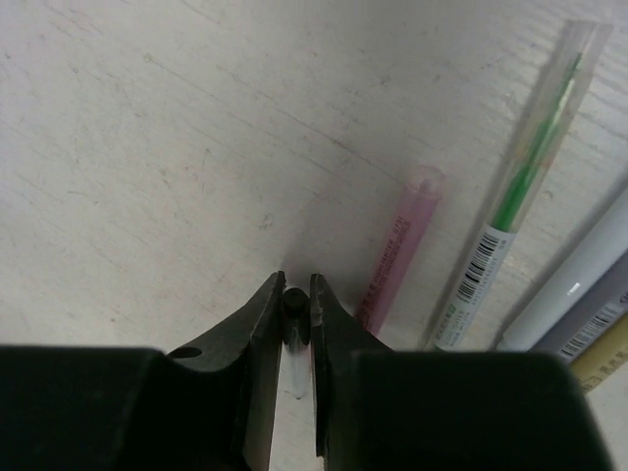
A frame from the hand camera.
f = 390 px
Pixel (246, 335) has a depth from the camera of 88mm.
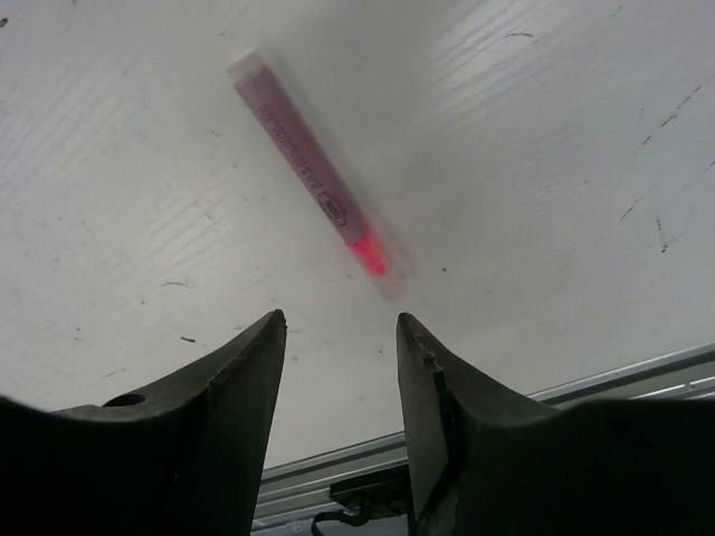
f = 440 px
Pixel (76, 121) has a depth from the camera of 168mm.
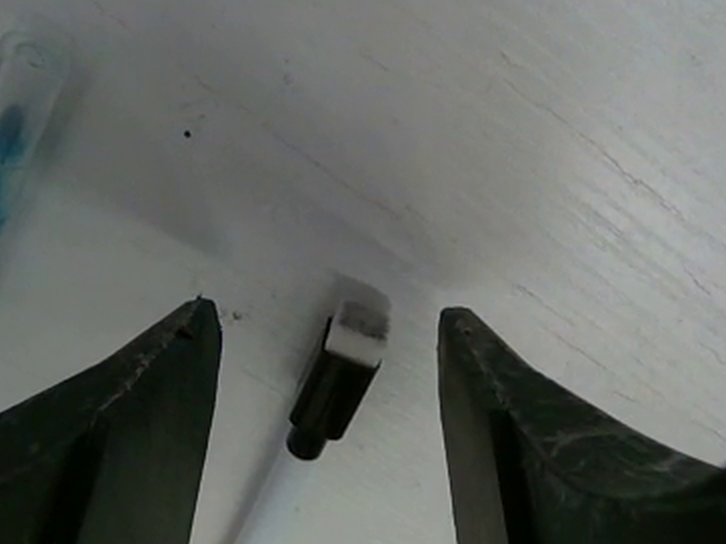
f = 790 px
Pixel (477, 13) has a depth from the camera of 129mm.
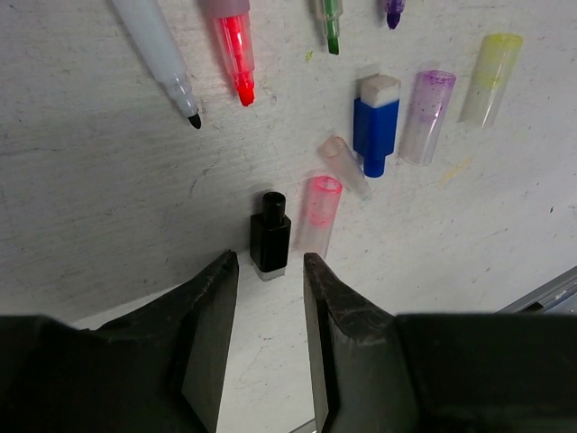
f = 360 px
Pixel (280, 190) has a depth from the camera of 143mm.
